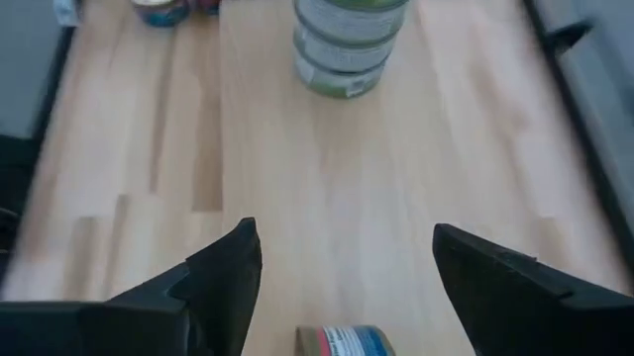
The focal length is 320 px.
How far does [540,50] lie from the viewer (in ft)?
1.712

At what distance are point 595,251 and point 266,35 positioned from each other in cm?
46.8

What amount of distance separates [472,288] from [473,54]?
523mm

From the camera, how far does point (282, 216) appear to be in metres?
0.242

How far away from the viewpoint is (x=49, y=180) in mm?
384

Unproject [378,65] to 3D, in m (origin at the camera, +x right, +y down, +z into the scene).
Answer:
(0.047, -0.095, 0.265)

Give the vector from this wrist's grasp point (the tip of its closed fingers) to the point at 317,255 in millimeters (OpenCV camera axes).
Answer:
(-14, 36, 124)

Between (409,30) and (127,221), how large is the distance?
0.377m

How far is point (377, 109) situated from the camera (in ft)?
0.931

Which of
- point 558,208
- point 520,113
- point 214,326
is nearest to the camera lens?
point 214,326

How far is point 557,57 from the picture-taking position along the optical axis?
50.2cm

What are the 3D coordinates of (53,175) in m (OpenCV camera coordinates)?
(-0.325, -0.006, 0.387)

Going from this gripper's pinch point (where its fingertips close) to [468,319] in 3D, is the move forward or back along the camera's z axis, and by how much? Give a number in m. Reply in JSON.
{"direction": "back", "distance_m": 0.021}

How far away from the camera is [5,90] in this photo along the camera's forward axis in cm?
42.1

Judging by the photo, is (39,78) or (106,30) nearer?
(39,78)

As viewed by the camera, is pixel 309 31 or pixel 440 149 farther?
pixel 440 149

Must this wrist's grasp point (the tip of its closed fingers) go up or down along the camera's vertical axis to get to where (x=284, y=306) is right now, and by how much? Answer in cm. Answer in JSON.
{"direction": "down", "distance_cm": 6.7}

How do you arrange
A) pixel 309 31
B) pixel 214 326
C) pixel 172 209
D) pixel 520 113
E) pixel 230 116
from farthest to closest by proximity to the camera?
pixel 520 113 → pixel 172 209 → pixel 230 116 → pixel 309 31 → pixel 214 326

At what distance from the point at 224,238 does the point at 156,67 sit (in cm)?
46.0

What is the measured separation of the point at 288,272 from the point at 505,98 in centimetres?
43.7

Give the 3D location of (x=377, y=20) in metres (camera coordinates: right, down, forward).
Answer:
(0.038, -0.109, 0.217)

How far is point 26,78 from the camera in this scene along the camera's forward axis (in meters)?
0.431

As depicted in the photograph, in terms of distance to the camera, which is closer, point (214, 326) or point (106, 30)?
point (214, 326)

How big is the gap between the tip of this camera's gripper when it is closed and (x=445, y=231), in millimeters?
30

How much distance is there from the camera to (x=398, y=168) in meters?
0.264

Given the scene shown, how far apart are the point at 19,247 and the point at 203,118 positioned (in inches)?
9.80

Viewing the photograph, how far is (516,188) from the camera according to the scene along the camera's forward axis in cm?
42.8
